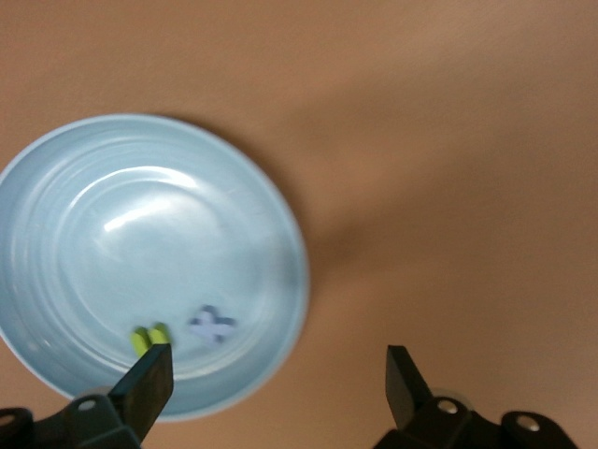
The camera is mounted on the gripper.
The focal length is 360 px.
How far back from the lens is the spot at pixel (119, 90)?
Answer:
0.219 m.
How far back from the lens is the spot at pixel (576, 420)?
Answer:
0.279 m.
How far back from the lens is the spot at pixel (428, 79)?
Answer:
0.220 m.
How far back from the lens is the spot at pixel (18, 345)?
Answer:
0.230 m.
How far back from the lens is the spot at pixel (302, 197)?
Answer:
0.235 m.
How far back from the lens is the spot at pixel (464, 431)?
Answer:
0.095 m.
